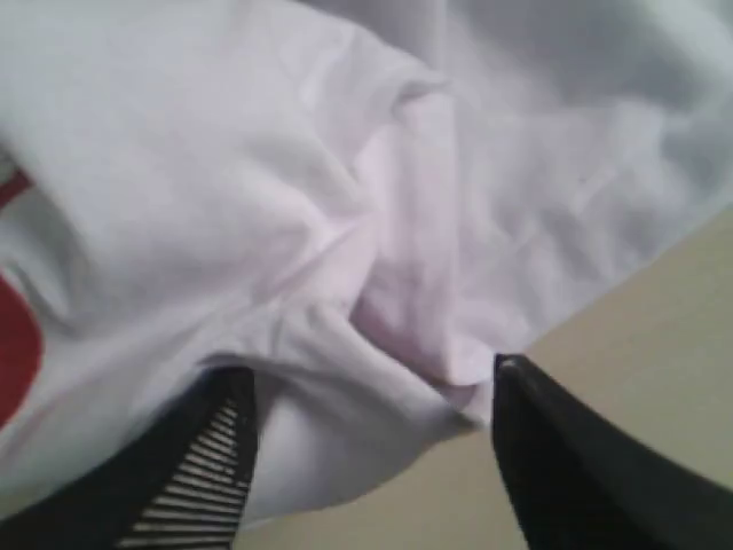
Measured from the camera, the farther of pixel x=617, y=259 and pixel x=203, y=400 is pixel x=617, y=259.
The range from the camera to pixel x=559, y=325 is 0.176 m.
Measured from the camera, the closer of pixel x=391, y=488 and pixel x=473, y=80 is pixel x=473, y=80.
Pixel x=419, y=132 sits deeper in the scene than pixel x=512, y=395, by 0.051 m.
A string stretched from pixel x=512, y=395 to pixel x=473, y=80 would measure 0.093 m.
